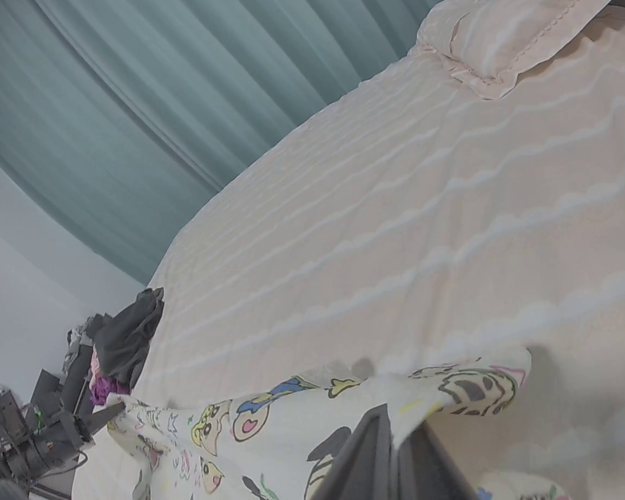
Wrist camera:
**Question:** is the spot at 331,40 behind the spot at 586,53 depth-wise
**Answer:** yes

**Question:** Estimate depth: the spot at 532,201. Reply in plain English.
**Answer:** Along the camera's viewing axis, the spot at 532,201 is 17 cm out.

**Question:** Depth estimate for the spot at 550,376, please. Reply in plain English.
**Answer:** Measured from the camera, the spot at 550,376 is 10 cm away.

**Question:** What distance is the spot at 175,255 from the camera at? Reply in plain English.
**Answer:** Measured from the camera, the spot at 175,255 is 123 cm away.

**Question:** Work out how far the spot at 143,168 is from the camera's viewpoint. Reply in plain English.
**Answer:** Seen from the camera, the spot at 143,168 lies at a depth of 167 cm.

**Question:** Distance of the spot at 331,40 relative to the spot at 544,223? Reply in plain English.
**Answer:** The Euclidean distance from the spot at 544,223 to the spot at 331,40 measures 130 cm.

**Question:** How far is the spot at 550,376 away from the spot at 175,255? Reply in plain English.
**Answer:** The 3D distance between the spot at 550,376 and the spot at 175,255 comes to 134 cm.

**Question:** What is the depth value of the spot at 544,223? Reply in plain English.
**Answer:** The image puts the spot at 544,223 at a depth of 16 cm.

